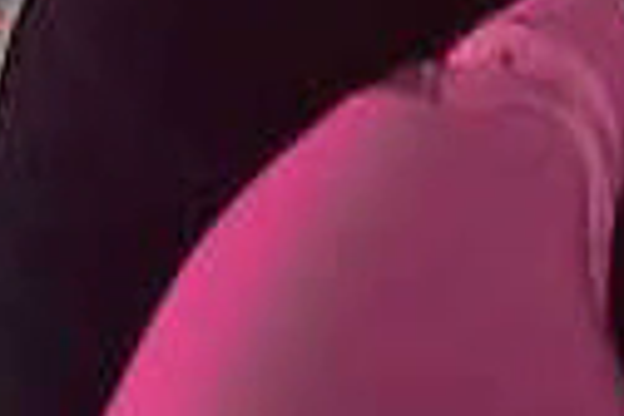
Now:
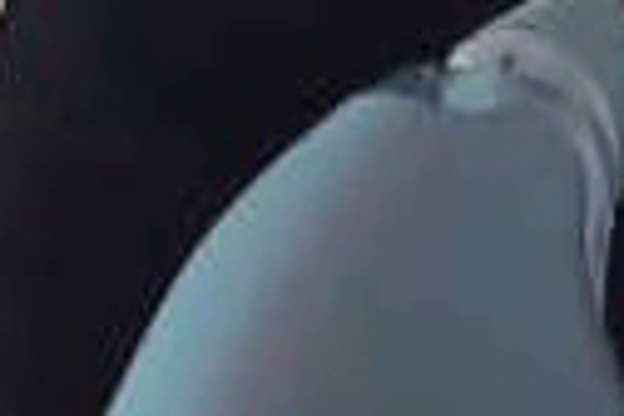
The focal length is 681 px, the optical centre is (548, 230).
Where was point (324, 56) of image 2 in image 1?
[344, 52]
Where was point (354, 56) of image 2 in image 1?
[359, 55]
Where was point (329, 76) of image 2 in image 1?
[333, 74]
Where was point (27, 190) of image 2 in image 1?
[46, 185]
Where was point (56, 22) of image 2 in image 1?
[75, 17]
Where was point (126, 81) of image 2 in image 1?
[145, 76]
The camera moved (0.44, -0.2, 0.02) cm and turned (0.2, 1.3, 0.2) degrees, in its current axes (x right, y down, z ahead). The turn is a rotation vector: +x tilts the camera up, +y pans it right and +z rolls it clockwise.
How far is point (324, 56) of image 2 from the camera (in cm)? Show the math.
Match in image 1: (344, 52)
Lens distortion: too large to triangulate
Depth ≈ 73.5 cm
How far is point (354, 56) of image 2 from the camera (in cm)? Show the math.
Match in image 1: (359, 55)
Lens distortion: too large to triangulate
Depth ≈ 72.5 cm
